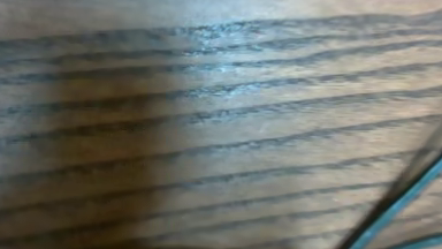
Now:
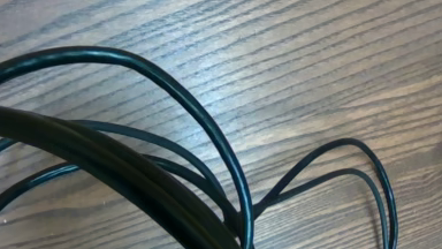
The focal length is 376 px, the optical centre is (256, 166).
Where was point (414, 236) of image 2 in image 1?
out of view
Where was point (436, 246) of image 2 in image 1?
out of view
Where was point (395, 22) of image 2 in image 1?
out of view
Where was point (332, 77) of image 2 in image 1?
out of view
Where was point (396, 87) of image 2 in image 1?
out of view
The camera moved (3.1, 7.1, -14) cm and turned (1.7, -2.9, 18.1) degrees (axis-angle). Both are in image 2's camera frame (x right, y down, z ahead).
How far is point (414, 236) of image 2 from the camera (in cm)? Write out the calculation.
Match in image 1: out of view, so can't triangulate
Depth ≈ 30.1 cm
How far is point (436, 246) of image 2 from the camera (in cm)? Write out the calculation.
Match in image 1: out of view, so can't triangulate
Depth ≈ 30.8 cm
